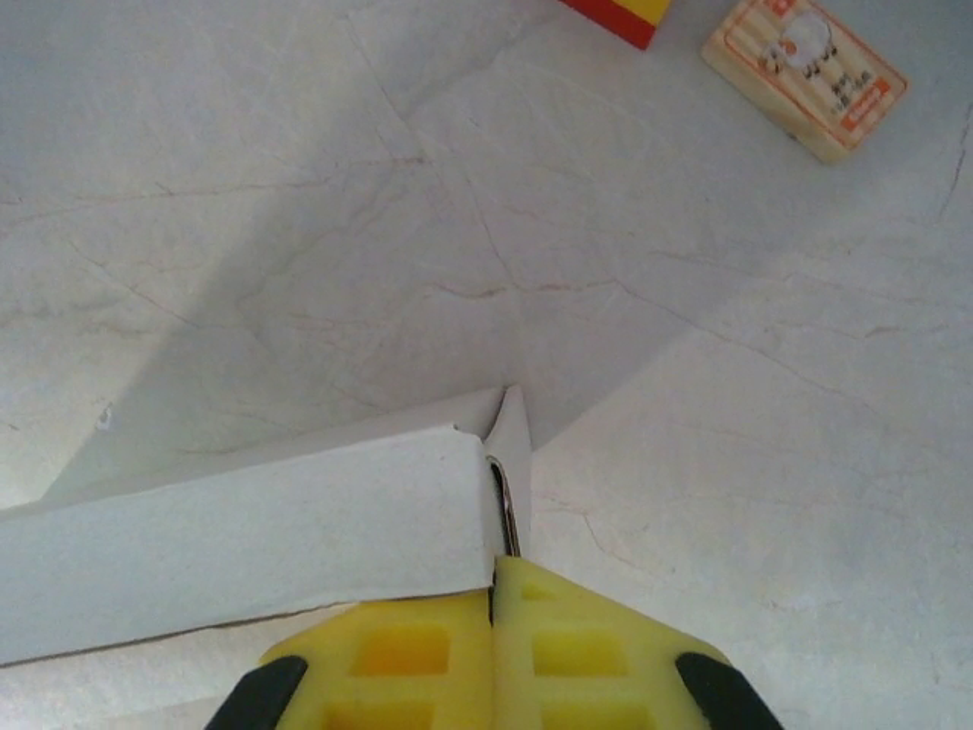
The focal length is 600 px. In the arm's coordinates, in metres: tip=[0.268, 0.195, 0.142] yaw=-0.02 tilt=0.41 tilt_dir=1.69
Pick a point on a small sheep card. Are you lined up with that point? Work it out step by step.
Small sheep card: at (795, 61)
Spot straight below the gripper: (507, 443)
Gap right in the image ≈ 0.094 m
Gap up in the image ≈ 0.127 m
Image right, in the arm's axes = (cos(yaw), sin(yaw)) = (cos(-0.02), sin(-0.02)) = (1.000, -0.020)
Image up, in the arm's axes = (-sin(yaw), cos(yaw)) = (0.020, 1.000)
Move = gap right × image right + gap up × image up = 0.094 × (1.000, -0.020) + 0.127 × (0.020, 1.000) = (0.097, 0.125) m
New position = tip + move = (0.268, 0.195) + (0.097, 0.125) = (0.365, 0.320) m
Length of the move = √(0.097² + 0.125²) = 0.158 m
Lined up (within 0.02 m)? 0.158 ≥ 0.02, so no
